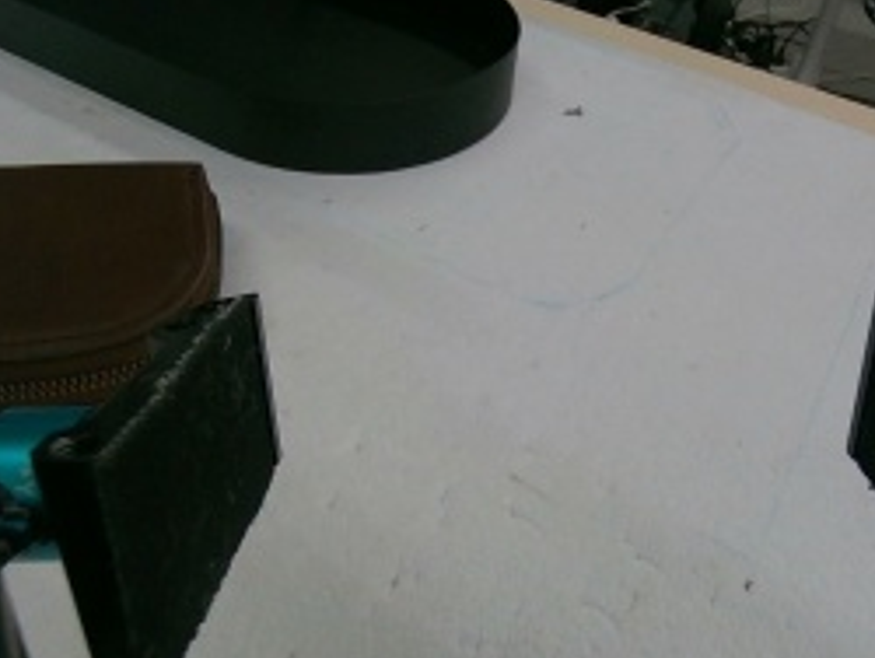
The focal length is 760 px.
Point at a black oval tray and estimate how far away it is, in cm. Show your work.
Pixel: (330, 64)
Opposite edges: (40, 64), (512, 64)
Apparent span = 512 - 40 = 472 px
True span ≈ 20.4 cm
Depth = focal length · true span / apparent span = 760 · 20.4 / 472 = 32.8 cm
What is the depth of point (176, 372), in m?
0.082
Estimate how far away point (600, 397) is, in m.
0.226
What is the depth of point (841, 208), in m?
0.308
